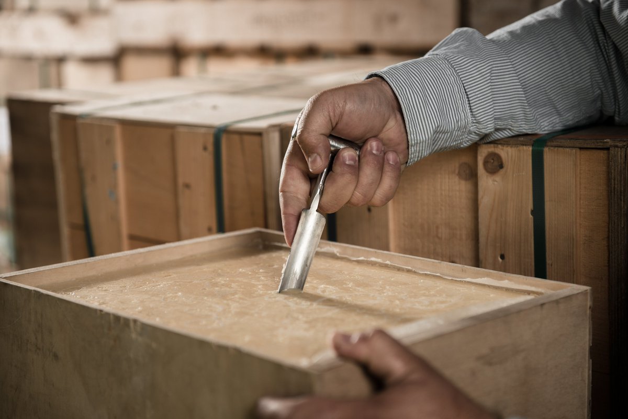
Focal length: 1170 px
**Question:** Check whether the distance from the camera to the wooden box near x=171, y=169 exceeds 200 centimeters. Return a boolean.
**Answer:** false

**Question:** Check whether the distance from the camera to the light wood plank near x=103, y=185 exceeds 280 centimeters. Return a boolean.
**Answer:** false

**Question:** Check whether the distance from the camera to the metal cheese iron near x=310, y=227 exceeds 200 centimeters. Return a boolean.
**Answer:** false

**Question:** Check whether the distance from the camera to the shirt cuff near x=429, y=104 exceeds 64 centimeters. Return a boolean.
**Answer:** true

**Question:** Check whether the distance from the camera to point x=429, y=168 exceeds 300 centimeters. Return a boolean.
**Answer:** false

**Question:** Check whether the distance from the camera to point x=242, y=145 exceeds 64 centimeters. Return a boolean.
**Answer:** true

